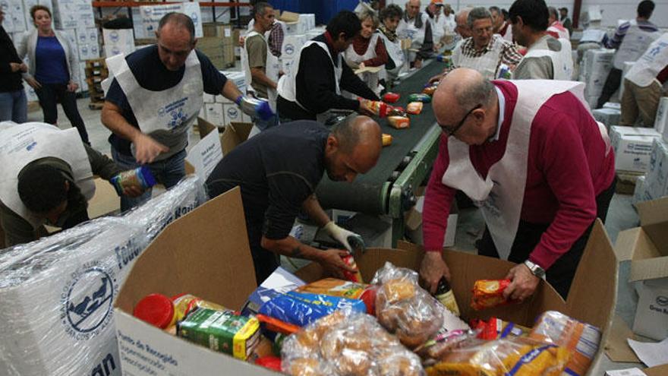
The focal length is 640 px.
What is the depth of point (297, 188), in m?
1.99
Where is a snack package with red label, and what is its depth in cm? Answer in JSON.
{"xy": [498, 329], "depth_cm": 164.3}
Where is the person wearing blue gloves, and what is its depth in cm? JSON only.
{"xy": [162, 101], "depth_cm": 281.8}
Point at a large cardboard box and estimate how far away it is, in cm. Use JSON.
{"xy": [632, 147], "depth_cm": 442.6}
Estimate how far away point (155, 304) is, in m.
1.43
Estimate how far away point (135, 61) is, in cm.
269.5
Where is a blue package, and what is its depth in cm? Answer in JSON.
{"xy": [307, 307], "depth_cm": 147.9}
